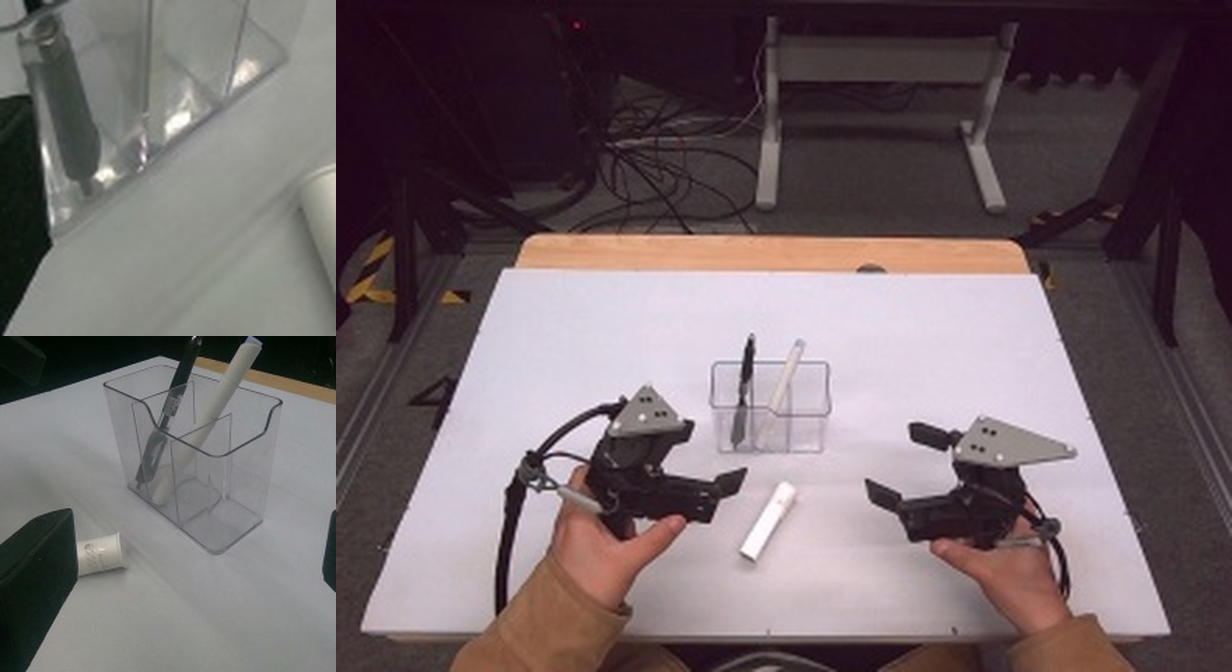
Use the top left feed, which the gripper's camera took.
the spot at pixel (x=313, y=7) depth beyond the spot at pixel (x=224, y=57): 0.065 m.
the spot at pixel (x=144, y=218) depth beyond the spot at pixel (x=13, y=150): 0.135 m.
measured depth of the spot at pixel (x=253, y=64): 0.239 m.
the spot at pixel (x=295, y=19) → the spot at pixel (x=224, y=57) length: 0.042 m.
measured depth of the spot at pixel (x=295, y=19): 0.241 m.
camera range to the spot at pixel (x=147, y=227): 0.227 m.
